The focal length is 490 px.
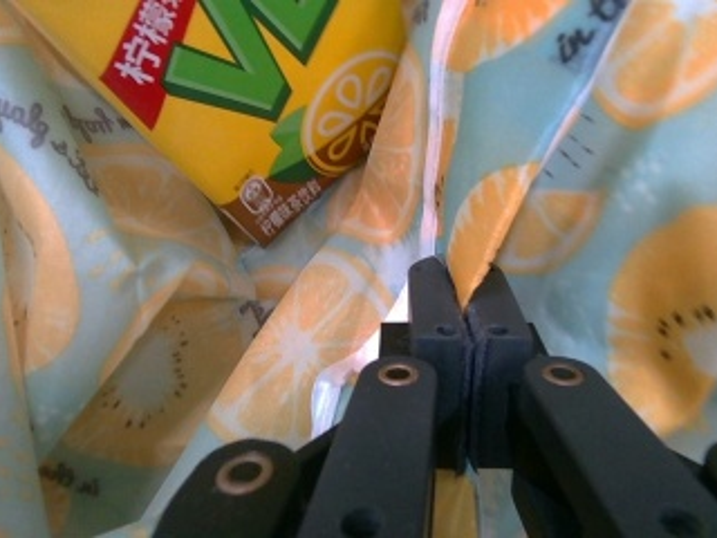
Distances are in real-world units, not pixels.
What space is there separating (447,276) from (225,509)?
0.06m

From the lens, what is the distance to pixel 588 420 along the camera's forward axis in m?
0.06

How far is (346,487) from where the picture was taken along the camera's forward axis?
0.172ft

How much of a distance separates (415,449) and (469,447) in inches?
1.22

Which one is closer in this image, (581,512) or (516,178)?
(581,512)

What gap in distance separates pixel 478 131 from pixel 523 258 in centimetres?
3.1

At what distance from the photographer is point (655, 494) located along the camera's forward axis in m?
0.05

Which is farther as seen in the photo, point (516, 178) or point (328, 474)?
point (516, 178)

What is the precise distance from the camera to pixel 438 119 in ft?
0.31

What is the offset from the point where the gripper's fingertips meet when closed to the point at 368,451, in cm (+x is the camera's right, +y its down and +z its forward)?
(-1.8, 1.4, -5.5)

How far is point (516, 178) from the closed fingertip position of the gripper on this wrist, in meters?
0.04

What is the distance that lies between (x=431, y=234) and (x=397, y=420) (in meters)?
0.05

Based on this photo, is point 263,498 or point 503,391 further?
point 503,391

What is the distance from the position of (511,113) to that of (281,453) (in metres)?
0.07

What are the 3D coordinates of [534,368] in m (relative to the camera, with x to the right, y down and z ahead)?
(0.026, 0.015, 0.071)

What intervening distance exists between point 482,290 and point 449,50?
45mm

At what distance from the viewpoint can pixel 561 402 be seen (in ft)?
0.21

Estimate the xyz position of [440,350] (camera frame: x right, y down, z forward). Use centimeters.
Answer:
(1.3, 1.3, 7.8)

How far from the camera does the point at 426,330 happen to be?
0.08 meters

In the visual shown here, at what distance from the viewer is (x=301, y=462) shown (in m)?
0.07

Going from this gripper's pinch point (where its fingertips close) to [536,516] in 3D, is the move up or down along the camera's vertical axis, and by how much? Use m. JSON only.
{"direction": "down", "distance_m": 0.029}

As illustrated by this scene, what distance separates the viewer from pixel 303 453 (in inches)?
2.69

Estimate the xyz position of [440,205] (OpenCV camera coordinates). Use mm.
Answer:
(17, -13, 99)

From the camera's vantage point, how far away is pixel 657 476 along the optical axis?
5.0 cm
